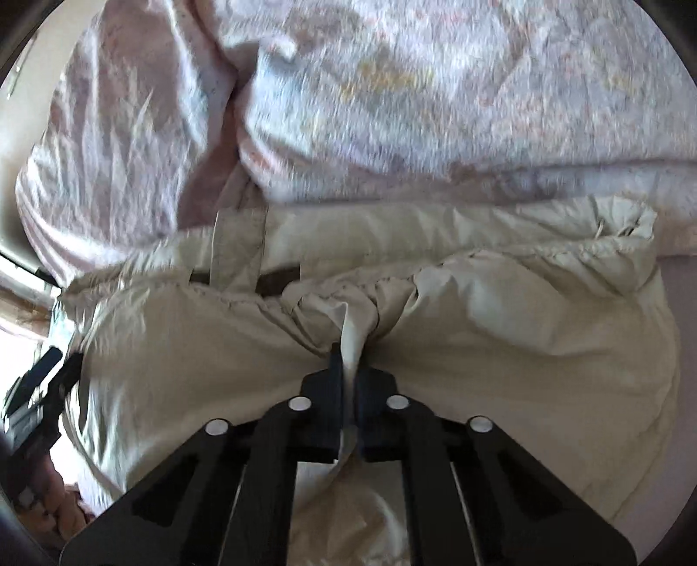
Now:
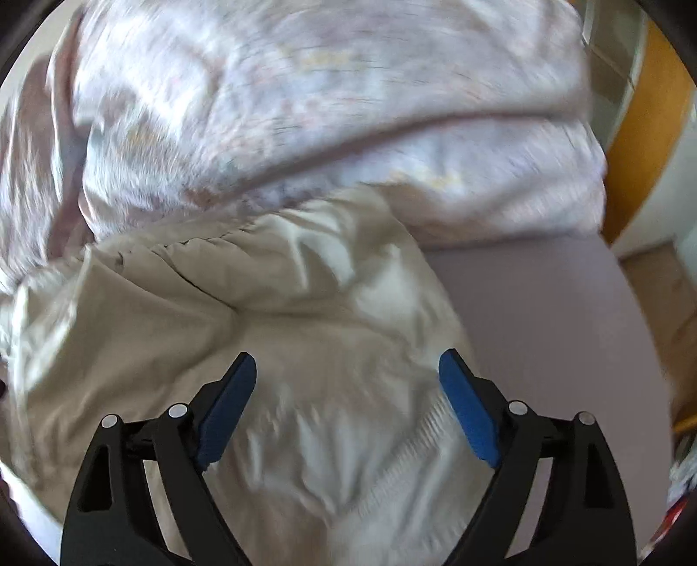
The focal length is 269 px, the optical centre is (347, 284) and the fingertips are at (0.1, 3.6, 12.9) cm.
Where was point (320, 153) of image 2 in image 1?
[593, 163]
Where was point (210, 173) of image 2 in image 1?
[498, 153]
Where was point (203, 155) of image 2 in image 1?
[494, 128]
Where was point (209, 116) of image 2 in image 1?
[502, 85]
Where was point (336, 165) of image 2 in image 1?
[588, 171]
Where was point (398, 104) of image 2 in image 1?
[655, 144]
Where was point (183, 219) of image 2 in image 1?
[428, 191]
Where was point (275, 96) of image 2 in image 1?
[580, 96]
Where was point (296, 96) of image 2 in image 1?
[596, 104]
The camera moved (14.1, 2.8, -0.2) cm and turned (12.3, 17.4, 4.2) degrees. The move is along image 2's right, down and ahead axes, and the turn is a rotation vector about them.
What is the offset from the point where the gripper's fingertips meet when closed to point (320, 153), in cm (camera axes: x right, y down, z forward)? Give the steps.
Same point in image 1: (593, 163)
Lens distortion: too large to triangulate
Depth ~ 18.3 cm
Right of the camera ~ -2.1 cm
Down from the camera ~ -9.8 cm
Offset = (right, down, depth) - fingertips = (-2.1, -9.8, 18.3) - (0.1, 3.6, 12.9) = (-2.2, -13.4, 5.4) cm
Between the fingers? no
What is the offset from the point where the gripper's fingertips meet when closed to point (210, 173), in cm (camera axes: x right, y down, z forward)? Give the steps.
Same point in image 1: (498, 153)
Lens distortion: too large to triangulate
Depth ~ 17.3 cm
Right of the camera ~ -10.5 cm
Down from the camera ~ -8.4 cm
Offset = (right, down, depth) - fingertips = (-10.5, -8.4, 17.3) - (0.1, 3.6, 12.9) = (-10.6, -12.0, 4.4) cm
Between the fingers? no
